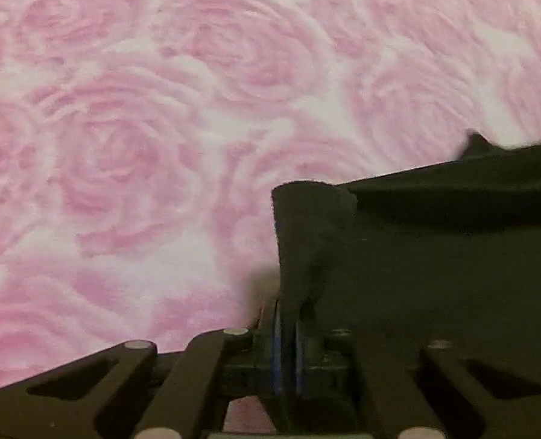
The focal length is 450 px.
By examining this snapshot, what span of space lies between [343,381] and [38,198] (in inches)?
7.92

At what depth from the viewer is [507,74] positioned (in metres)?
0.365

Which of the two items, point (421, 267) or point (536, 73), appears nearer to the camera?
point (421, 267)

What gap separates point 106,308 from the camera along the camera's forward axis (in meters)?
0.209

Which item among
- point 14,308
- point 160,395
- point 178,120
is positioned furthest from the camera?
point 178,120

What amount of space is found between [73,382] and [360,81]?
0.954 ft

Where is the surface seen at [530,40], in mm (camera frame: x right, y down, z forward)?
(285, -196, 407)

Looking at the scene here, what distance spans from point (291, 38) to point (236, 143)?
0.110 m

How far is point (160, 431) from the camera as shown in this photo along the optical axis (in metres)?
0.064

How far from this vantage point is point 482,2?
16.34 inches

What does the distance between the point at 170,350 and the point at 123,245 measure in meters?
0.060

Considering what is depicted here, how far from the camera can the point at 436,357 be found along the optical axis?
0.278 ft

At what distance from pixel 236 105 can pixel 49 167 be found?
12.3 centimetres

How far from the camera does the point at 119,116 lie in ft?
0.860

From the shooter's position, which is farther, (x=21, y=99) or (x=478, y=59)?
(x=478, y=59)

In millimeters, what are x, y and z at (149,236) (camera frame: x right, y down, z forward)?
(-64, 9, 231)

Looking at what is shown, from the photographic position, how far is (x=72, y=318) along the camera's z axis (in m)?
0.203

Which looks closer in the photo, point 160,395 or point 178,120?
point 160,395

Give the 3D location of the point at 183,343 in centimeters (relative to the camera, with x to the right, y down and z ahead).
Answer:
(-4.2, 6.0, 20.9)

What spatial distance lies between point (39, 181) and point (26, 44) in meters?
0.121

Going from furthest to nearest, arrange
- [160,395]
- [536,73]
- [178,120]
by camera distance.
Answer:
[536,73]
[178,120]
[160,395]

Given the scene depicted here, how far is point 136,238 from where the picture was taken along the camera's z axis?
22.9 cm

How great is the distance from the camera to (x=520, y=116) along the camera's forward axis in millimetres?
343
